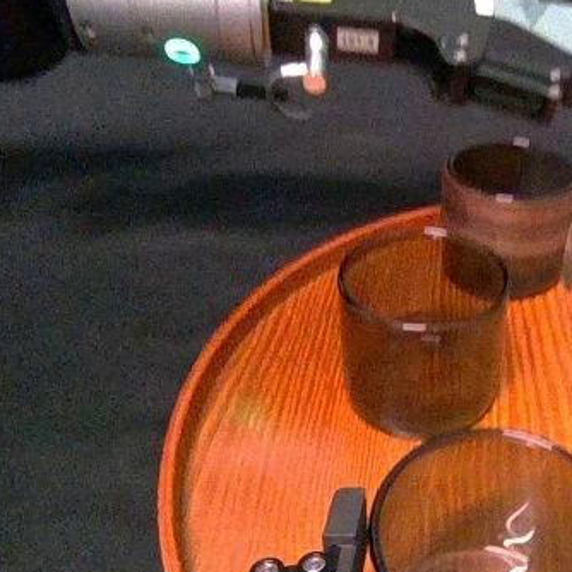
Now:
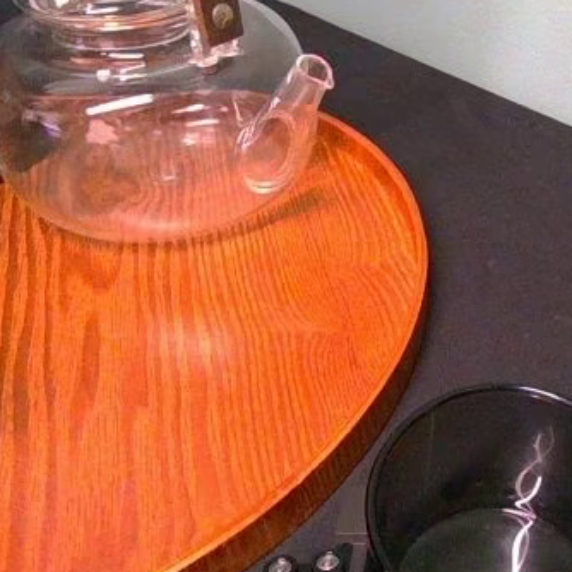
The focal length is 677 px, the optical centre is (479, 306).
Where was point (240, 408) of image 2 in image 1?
out of view
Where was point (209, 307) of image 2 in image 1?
out of view
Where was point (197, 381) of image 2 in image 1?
out of view
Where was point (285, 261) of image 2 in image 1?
out of view
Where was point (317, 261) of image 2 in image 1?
out of view
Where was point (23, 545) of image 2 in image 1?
out of view
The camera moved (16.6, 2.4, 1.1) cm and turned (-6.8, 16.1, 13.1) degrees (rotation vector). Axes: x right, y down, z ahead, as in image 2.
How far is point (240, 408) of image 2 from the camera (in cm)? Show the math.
Same point in image 1: out of view, so can't triangulate
Depth ≈ 24.0 cm
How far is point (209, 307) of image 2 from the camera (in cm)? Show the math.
Same point in image 1: out of view, so can't triangulate
Depth ≈ 27.8 cm
